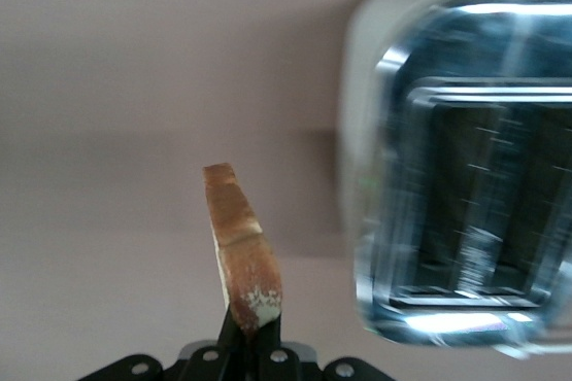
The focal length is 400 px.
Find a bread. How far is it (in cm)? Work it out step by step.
Pixel: (244, 255)
Edge pixels: (216, 254), (268, 244)
Apparent size = sqrt((268 - 216)^2 + (254 - 244)^2) = 53 px
Actual size ≈ 1.9 cm
Depth = focal length * actual size / apparent size = 400 * 1.9 / 53 = 14.3 cm
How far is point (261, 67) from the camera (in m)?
0.386
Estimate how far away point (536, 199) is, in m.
0.261
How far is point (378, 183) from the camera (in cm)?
24.4
